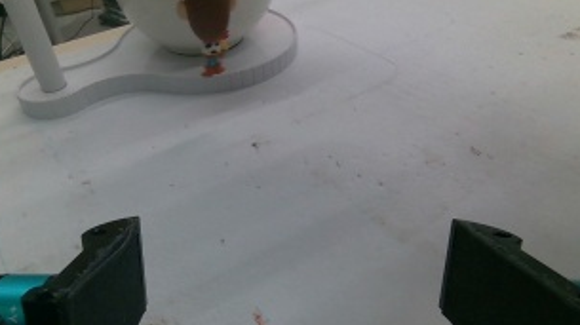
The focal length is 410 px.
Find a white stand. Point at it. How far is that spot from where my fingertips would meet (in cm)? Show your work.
Where the fingertips would meet: pixel (288, 249), depth ~ 11.4 cm
White stand: pixel (135, 67), depth ~ 34.7 cm
Forward = object depth - fingertip depth = 34.7 - 11.4 = 23.3 cm
Right of the fingertips ~ -10.8 cm
Down from the fingertips ~ -13.8 cm
Straight-line distance = sqrt(forward**2 + right**2 + down**2) = sqrt(23.3**2 + (-10.8)**2 + (-13.8)**2) = 29.2 cm
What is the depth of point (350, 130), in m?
0.29
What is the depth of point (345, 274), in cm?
20.9
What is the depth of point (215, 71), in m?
0.34
